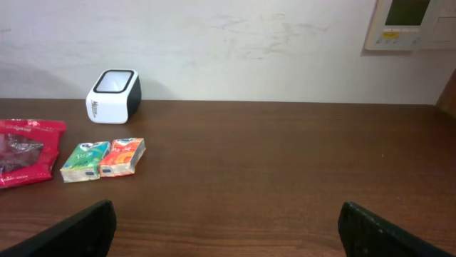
Q: What's the lateral misalignment of the packet located at (80, 168) relative to the jaws (meters)?
A: Left by 0.218 m.
Q: What about the orange Kleenex pack located at (117, 164), within 0.57 m of the jaw tips? Return a boolean.
A: True
Q: Find the depth of the packet located at (80, 168). (in meters)
A: ~0.341 m.
